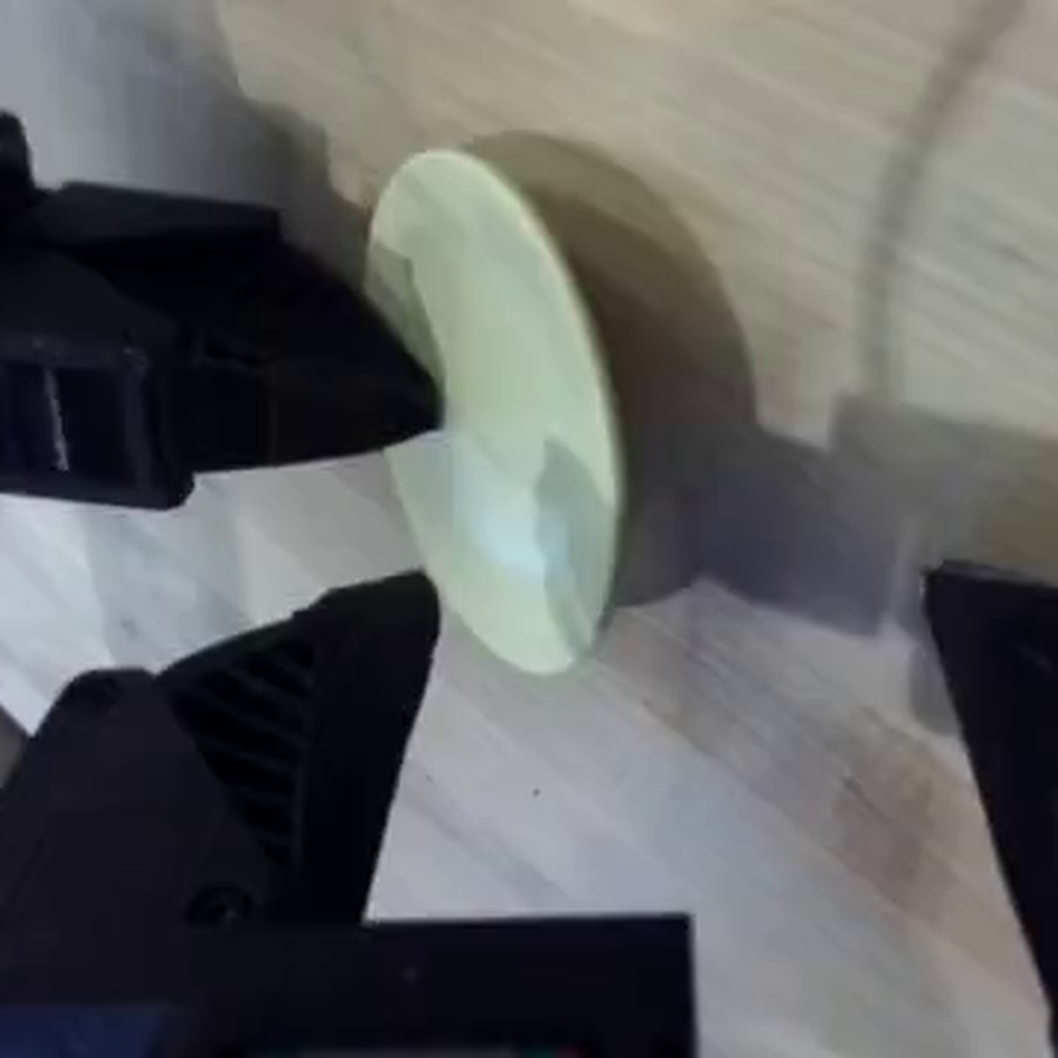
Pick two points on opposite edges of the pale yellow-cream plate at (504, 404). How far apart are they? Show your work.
Real size ≈ 11.3 cm
Opposite edges: (454, 149), (541, 674)
Apparent size = √((541 − 454)² + (674 − 149)²) = 532 px
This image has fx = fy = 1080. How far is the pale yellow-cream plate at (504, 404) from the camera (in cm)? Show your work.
Depth = focal length × real size ÷ apparent size = 1080 × 11.3 ÷ 532 = 22.9 cm
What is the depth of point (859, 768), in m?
0.24
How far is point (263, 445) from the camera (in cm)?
22.8
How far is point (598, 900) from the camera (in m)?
0.32
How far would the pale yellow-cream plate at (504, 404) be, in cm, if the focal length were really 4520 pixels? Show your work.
Depth = focal length × real size ÷ apparent size = 4520 × 11.3 ÷ 532 = 96.0 cm
